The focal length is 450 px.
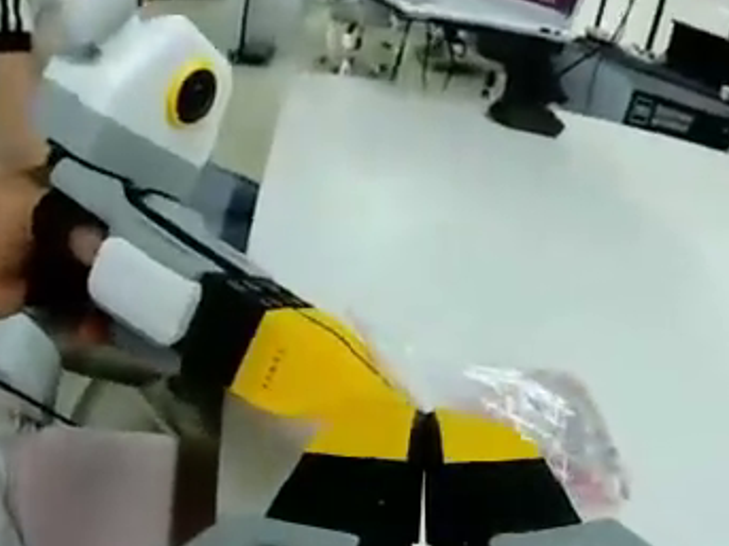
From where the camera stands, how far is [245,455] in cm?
16.2

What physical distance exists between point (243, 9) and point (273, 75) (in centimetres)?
65.7

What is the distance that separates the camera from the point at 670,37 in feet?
9.472

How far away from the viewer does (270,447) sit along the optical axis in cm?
16.7

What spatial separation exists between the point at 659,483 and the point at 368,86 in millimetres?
563

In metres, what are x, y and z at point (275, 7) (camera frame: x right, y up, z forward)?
(-0.795, 2.159, 3.217)

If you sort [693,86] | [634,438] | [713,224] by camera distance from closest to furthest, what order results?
[634,438]
[713,224]
[693,86]

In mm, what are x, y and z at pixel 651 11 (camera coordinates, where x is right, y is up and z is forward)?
(2743, 2442, 3136)

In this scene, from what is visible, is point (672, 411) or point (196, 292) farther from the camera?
point (672, 411)

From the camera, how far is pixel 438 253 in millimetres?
287

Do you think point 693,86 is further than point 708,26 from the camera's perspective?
No

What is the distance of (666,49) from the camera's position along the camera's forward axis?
9.727 ft

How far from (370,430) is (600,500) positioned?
13.0 cm

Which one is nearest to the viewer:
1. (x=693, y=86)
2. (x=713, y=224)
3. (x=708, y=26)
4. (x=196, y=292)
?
(x=196, y=292)

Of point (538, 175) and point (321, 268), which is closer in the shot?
point (321, 268)

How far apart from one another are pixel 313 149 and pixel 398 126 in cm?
12.4

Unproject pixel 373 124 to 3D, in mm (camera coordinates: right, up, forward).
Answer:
(8, 156, 457)

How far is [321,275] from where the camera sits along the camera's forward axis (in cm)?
25.4

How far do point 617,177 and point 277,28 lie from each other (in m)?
3.635

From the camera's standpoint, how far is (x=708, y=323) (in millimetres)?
256

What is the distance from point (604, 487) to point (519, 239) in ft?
0.643

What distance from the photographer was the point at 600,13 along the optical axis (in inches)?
149.76

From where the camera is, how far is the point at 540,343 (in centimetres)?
23.2
